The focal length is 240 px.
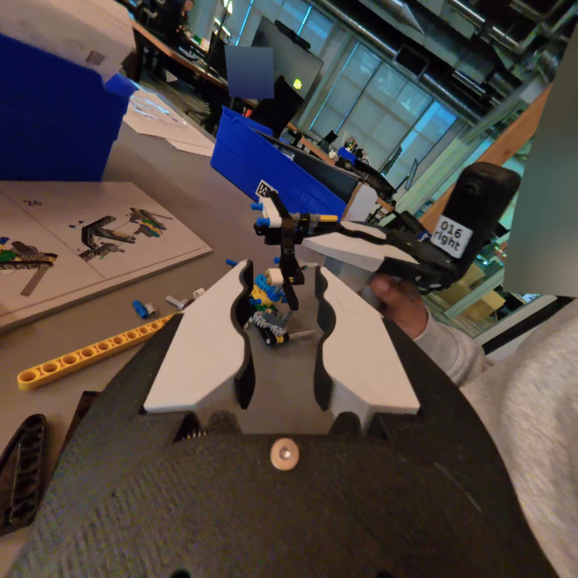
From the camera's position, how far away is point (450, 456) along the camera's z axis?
0.054 metres

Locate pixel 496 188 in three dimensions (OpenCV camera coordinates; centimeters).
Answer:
(16.5, -8.0, 19.3)

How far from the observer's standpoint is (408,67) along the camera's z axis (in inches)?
176.67

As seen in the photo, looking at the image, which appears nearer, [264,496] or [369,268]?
[264,496]

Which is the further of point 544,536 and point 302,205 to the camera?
point 302,205

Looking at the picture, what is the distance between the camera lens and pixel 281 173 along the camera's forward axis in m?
0.432

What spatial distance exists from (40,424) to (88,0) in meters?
0.259

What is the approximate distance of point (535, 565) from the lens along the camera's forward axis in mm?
40

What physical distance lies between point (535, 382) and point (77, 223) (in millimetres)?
386

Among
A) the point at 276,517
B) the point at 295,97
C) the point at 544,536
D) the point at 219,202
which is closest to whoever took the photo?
the point at 276,517

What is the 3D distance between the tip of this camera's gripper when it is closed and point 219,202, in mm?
290

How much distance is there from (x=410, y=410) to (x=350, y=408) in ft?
0.050

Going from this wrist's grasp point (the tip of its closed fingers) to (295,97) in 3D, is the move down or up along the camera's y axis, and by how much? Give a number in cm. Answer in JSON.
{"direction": "up", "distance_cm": 170.5}

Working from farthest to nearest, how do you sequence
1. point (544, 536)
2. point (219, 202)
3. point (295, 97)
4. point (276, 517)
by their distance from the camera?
point (295, 97) → point (219, 202) → point (544, 536) → point (276, 517)

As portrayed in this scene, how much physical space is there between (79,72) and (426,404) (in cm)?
28.6

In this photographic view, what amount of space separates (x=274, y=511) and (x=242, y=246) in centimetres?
30.7

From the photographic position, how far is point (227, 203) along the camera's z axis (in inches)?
15.78

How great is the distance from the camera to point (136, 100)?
0.512 metres

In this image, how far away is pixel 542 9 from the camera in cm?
260.8

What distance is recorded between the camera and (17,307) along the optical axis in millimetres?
136

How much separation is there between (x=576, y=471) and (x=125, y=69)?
16.481 ft

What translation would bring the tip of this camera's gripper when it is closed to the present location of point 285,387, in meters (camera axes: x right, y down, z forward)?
(-0.003, 0.097, 0.051)

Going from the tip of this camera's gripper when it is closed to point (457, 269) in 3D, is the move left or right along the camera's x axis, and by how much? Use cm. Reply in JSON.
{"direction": "right", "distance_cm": 15.6}

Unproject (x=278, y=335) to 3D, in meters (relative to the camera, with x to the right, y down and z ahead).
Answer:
(-0.010, 0.041, 0.216)

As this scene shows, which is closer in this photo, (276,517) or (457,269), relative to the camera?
(276,517)

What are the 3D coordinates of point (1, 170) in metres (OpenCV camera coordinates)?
(-0.219, -0.090, 0.185)

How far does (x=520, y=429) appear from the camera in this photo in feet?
0.561
